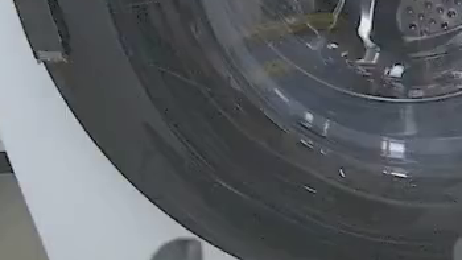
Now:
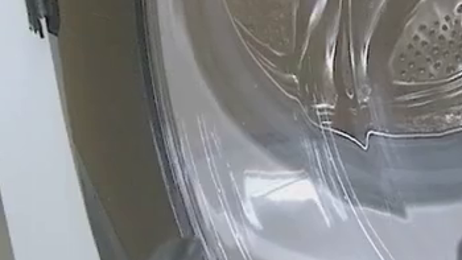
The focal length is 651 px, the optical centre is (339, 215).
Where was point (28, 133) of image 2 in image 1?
[46, 150]
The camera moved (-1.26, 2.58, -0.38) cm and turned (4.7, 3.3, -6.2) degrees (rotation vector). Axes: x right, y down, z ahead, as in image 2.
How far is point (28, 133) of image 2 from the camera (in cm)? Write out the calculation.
Same point in image 1: (46, 150)
Lens distortion: small
With the camera's turn undone = (46, 150) rotated by (-4.7, -3.3, 6.2) degrees = (8, 169)
Shift in y = 169 − 133 = 36 px
Pixels from centre = 169 − 215 = -46 px
Depth = (focal length × move down − pixels from centre × move ahead) ÷ shift = (651 × 2.58 − (-46) × (-0.38)) ÷ 36 = (1679.58 − 17.48) ÷ 36 = 1662.1 ÷ 36 = 46.2 cm
